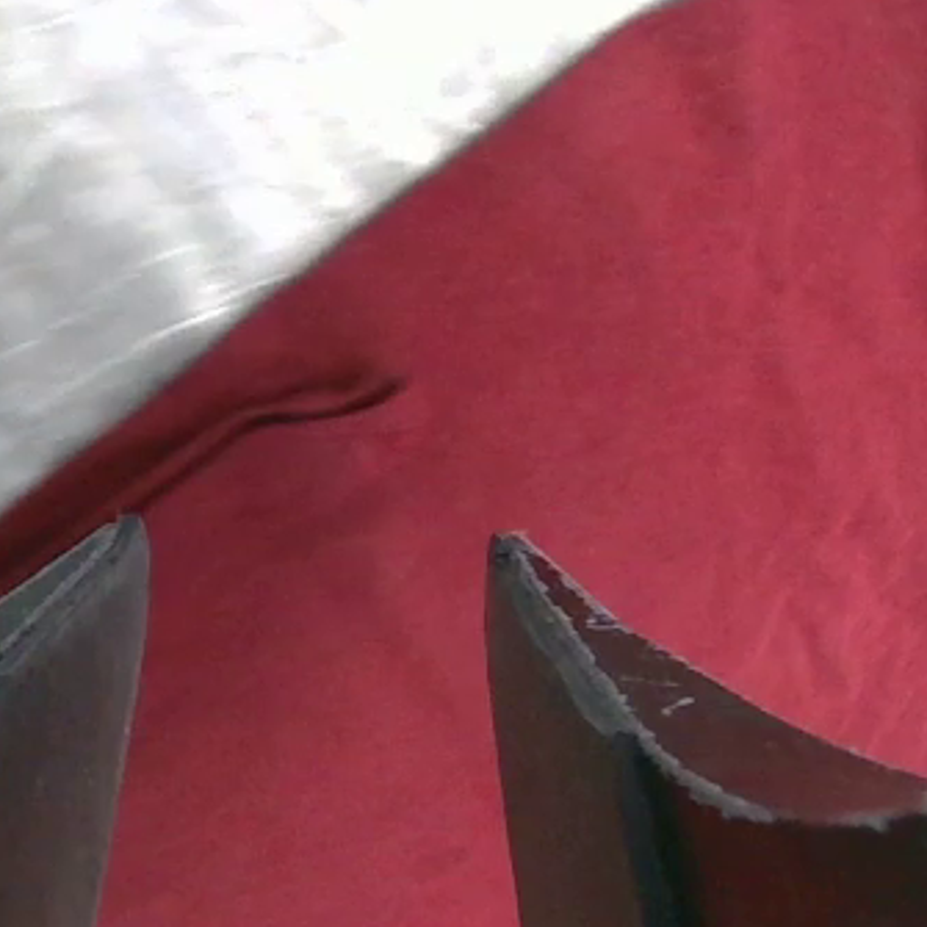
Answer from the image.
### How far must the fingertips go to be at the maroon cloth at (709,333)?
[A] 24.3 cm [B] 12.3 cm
B

